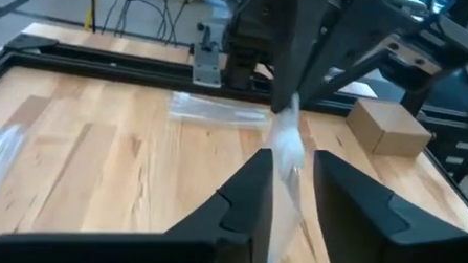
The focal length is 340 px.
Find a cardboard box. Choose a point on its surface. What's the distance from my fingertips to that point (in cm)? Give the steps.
Where the fingertips would meet: pixel (296, 168), depth ≈ 11.0 cm
Cardboard box: pixel (391, 135), depth ≈ 57.9 cm
Forward = object depth − fingertip depth = 57.9 − 11.0 = 46.9 cm
Right of the fingertips ≈ 20.6 cm
Down from the fingertips ≈ 2.6 cm
Distance = √(forward² + right² + down²) = √(46.9² + 20.6² + 2.6²) = 51.3 cm
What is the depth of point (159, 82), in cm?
59.3
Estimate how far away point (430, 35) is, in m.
0.21
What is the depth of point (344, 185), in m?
0.08
